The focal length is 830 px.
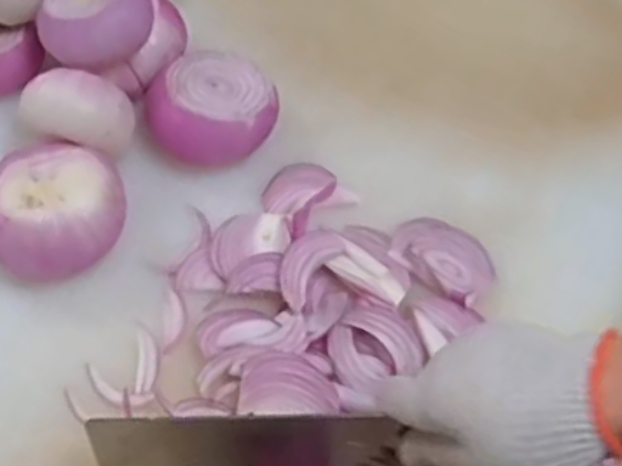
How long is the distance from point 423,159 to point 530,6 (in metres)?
0.193

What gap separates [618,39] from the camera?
0.732m

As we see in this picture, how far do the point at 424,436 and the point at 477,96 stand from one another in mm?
333

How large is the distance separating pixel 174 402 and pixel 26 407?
0.095 metres

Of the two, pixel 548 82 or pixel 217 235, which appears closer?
pixel 217 235

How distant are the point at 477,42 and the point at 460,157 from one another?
0.116 m

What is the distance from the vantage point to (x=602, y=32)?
2.403 feet

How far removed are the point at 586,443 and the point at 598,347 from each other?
45mm

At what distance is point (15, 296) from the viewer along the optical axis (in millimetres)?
563

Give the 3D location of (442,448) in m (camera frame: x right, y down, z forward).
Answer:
(0.066, 0.109, 0.437)

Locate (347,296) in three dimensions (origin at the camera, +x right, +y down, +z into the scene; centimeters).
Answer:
(2.3, 4.1, 56.0)

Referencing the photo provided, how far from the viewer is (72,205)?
0.539 m

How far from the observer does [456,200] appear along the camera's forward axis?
66.1 centimetres

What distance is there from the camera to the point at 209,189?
2.011 ft

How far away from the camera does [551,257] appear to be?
2.139ft

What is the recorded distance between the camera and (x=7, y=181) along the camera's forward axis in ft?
1.761

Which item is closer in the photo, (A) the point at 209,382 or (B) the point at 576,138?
(A) the point at 209,382

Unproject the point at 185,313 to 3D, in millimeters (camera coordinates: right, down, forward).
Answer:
(-87, 55, 568)

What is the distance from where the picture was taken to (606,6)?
0.750 m

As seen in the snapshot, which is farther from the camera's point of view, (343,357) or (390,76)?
(390,76)

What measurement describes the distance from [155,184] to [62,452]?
0.671 ft
